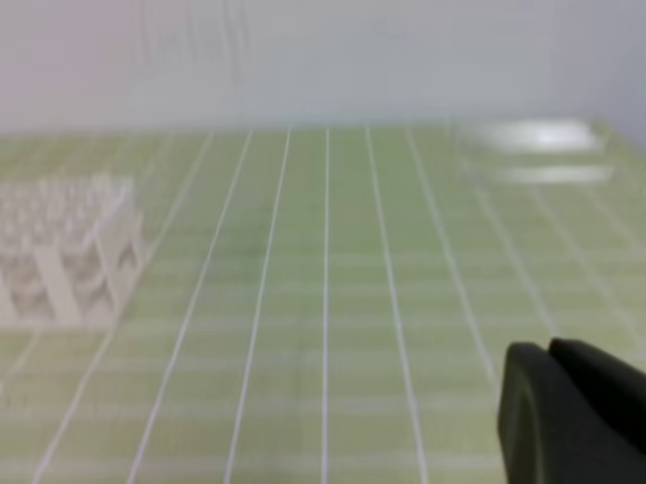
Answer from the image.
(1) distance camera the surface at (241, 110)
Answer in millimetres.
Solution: It's about 766 millimetres away.
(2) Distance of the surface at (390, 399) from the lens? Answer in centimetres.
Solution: Somewhere near 33.6 centimetres.
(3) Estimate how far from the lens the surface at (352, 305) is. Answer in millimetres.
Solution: I'd say 416 millimetres.
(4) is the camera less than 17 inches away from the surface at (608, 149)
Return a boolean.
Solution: false
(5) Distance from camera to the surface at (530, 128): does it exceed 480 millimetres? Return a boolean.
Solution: true
